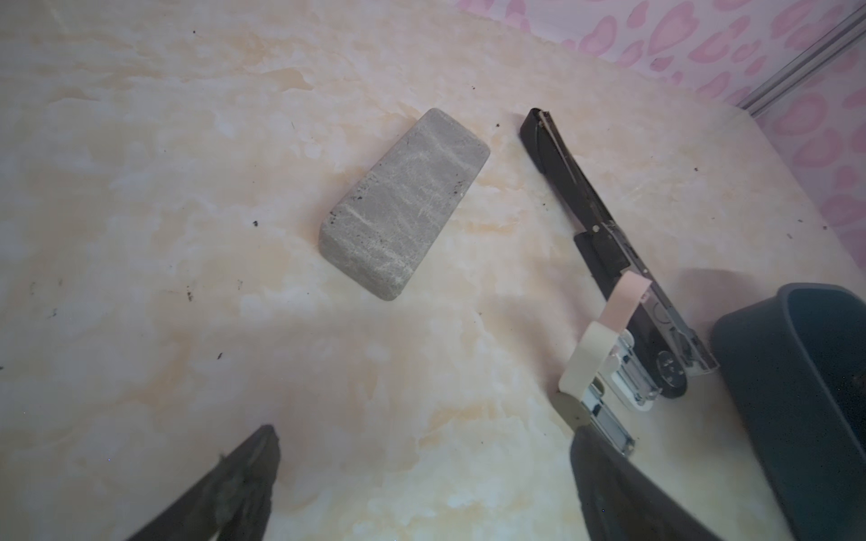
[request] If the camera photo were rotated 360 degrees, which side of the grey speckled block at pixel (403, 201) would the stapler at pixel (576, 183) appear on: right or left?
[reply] right
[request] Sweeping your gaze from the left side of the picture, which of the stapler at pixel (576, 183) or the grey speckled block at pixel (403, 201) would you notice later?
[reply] the stapler
